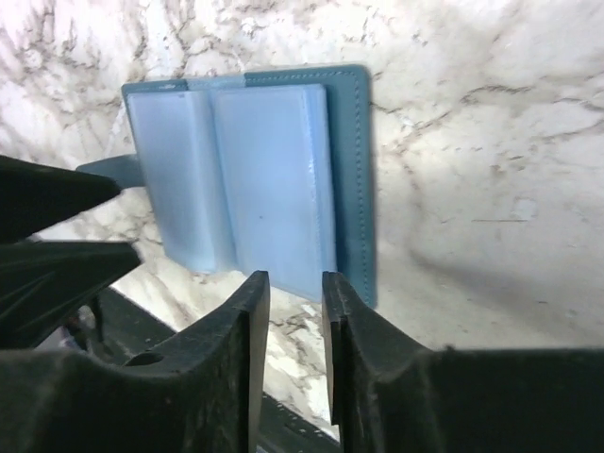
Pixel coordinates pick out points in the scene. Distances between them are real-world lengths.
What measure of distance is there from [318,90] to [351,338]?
99 millimetres

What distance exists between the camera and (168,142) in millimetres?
217

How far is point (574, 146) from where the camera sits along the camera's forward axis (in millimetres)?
112

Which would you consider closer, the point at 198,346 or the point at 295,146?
the point at 198,346

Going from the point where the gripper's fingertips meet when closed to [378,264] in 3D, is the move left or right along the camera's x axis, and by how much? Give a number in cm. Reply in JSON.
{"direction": "right", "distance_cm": 3.4}

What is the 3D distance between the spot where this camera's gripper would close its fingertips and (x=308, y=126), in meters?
0.059

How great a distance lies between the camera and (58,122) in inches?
12.83

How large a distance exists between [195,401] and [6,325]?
0.553 feet

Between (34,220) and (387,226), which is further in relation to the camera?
(34,220)

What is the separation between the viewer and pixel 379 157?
0.153 meters

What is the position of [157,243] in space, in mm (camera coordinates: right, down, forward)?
(-102, 12, 292)

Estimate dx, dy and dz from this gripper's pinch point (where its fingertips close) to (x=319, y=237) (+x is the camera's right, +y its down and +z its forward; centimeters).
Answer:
(0.9, -1.5, 2.4)

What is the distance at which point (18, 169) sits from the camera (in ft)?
0.653

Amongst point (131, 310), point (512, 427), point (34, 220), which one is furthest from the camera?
point (131, 310)

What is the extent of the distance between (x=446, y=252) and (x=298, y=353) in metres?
0.115

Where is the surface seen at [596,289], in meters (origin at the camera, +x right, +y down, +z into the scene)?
(0.090, 0.019, 0.120)

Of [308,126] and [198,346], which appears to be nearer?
[198,346]

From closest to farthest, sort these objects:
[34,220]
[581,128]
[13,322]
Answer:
[581,128], [13,322], [34,220]

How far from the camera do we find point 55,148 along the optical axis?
35.0 centimetres

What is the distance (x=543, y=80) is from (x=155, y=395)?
122mm

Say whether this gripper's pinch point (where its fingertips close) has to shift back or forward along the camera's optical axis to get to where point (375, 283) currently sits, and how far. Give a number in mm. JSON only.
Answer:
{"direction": "forward", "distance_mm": 26}

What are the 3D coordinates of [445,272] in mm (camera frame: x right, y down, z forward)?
(54, 17, 152)

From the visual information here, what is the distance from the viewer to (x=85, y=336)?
1.502ft

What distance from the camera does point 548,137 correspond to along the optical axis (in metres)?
0.116

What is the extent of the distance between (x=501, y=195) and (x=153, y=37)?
18.8cm

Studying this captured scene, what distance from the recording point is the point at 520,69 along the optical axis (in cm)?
11.5
